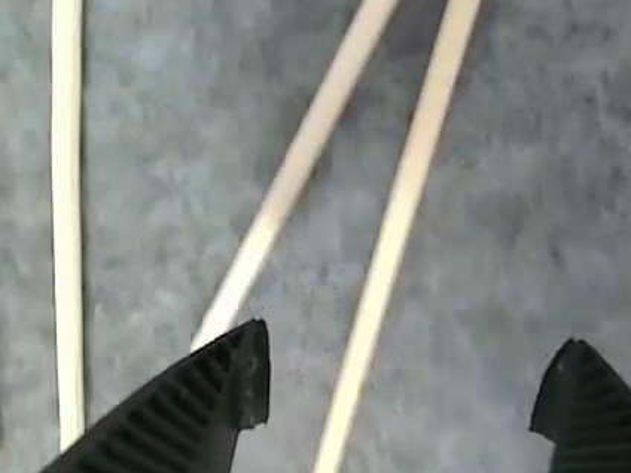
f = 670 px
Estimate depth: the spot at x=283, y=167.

146 mm

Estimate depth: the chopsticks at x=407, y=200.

144 mm

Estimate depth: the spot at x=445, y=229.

147 mm

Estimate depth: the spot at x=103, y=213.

153 mm

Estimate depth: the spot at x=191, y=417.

105 mm

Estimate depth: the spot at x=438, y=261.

149 mm

